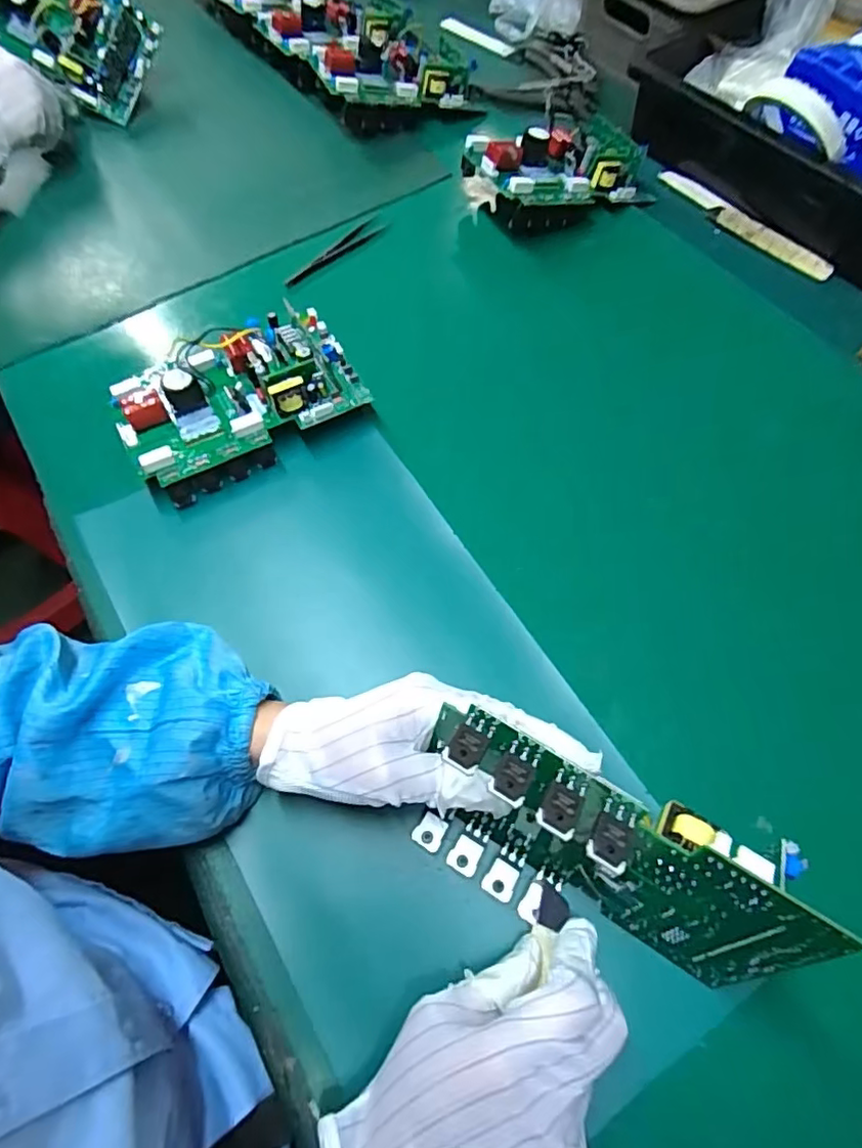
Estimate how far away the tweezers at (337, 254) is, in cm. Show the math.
Opposite edges: (284, 285), (381, 225)
Real size parallel to the image plane: about 10.8 cm
Size in pixels = sqrt((381 - 284)^2 + (285 - 225)^2) = 114 px
Focal length: about 580 px
Depth = focal length * real size / size in pixels = 580 * 10.8 / 114 = 54.9 cm
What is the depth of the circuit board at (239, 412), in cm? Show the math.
Opposite edges: (132, 458), (335, 337)
Real size parallel to the image plane: about 18.1 cm
Size in pixels = sqrt((335 - 132)^2 + (458 - 337)^2) = 236 px
Depth = focal length * real size / size in pixels = 580 * 18.1 / 236 = 44.5 cm
